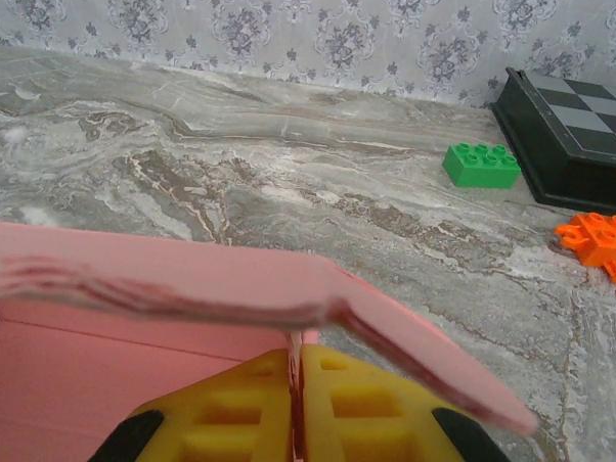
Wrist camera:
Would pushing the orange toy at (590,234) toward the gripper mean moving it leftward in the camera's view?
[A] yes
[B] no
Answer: [A] yes
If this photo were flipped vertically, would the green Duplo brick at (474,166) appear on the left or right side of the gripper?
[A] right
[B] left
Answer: [A] right
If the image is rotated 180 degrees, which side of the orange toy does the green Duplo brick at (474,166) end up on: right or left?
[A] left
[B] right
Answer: [B] right
